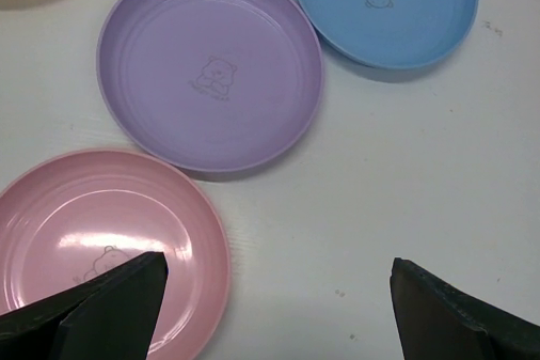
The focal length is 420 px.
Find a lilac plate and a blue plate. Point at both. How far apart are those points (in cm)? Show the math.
Lilac plate: at (210, 65), depth ≈ 39.2 cm
Blue plate: at (397, 14), depth ≈ 43.6 cm
Gap across the image ≈ 20.0 cm
Depth gap = 43.6 - 39.2 = 4.4 cm
Straight-line distance = √(gap across the image² + depth gap²) = √(20.0² + 4.4²) = 20.5 cm
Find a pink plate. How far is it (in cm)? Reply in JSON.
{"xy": [84, 212], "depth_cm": 34.9}
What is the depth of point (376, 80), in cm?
42.2
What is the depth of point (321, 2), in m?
0.42
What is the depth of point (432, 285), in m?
0.11
